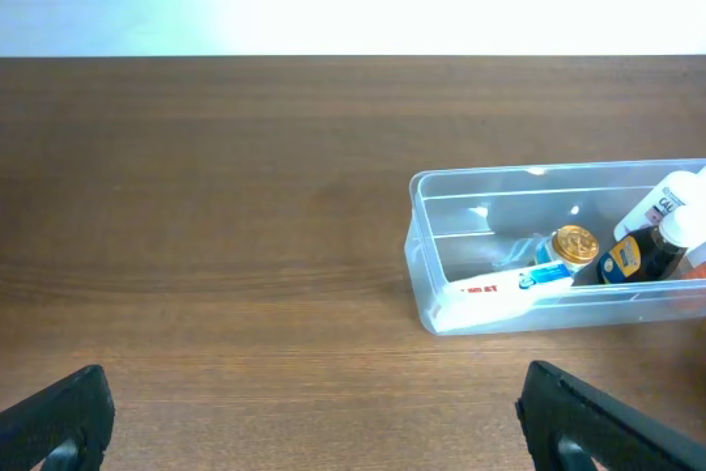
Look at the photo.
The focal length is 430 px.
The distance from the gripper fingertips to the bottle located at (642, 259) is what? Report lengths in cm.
I'd put it at 40.9 centimetres.
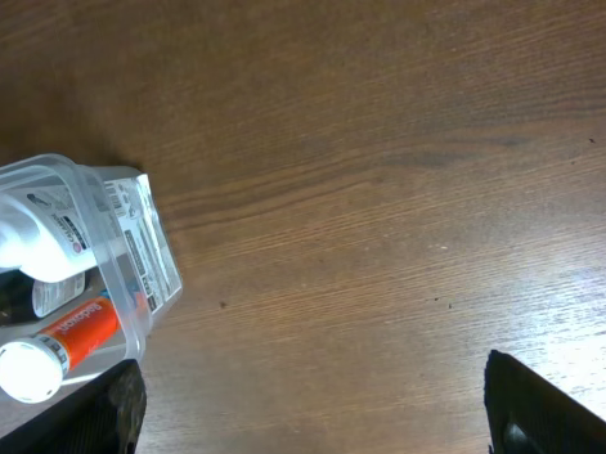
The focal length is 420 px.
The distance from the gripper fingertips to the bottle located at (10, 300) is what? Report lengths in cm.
I'd put it at 24.8 centimetres.
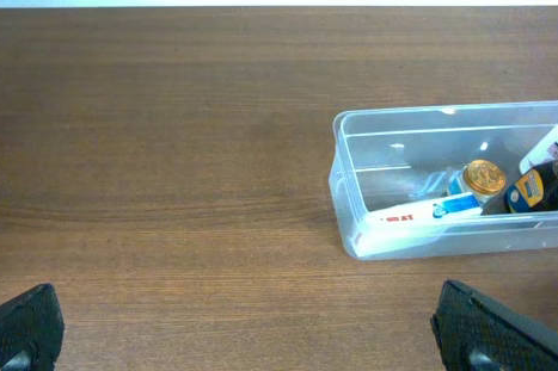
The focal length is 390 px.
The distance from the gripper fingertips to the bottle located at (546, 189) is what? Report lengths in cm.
I'd put it at 41.0 centimetres.
